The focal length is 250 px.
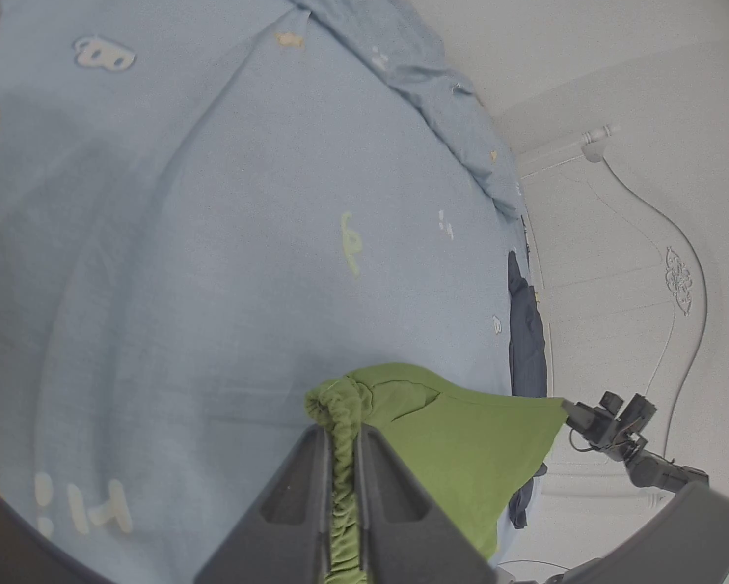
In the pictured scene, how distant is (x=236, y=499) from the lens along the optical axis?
0.099 meters

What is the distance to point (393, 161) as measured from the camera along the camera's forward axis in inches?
10.97

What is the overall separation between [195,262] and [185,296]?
19 mm

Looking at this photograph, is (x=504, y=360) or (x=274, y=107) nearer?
(x=274, y=107)

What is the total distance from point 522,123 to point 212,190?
1695 millimetres

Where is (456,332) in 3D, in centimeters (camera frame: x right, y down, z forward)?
(11.5, 4.9, 30.8)

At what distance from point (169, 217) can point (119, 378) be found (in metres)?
0.081

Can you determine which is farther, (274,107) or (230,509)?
(274,107)

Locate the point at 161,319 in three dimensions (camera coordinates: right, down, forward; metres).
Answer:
(-0.093, 0.013, 0.095)

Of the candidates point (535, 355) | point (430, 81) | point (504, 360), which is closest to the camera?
point (430, 81)

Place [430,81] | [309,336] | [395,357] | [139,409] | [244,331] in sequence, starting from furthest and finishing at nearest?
1. [430,81]
2. [395,357]
3. [309,336]
4. [244,331]
5. [139,409]

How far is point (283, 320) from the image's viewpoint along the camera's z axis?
14.4 cm

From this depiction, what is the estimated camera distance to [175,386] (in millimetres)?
94

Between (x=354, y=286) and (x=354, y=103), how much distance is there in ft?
0.706

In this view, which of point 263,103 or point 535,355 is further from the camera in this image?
point 535,355

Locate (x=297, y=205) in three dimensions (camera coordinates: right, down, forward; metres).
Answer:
(-0.046, -0.060, 0.166)

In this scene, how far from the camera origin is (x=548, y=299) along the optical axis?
86.0 cm

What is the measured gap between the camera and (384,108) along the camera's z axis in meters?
0.300

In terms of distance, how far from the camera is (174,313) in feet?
0.328

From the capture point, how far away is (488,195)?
24.33 inches

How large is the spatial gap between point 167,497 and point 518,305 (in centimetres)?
65.8

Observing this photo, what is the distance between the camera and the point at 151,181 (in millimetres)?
98

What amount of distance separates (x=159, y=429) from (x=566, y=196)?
4.291 ft
